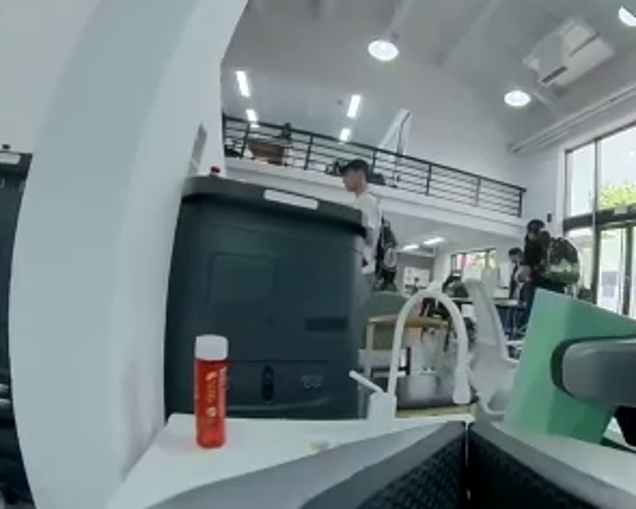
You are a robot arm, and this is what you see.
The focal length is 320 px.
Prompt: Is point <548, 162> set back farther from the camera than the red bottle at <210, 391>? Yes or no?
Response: Yes.

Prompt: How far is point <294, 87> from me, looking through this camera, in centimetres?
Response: 587.0 cm.

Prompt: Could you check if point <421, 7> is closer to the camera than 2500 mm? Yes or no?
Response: No.

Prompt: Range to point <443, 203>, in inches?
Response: 232.7 in.

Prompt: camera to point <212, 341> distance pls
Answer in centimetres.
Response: 63.6 cm.

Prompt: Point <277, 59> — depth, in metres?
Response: 5.642 m.

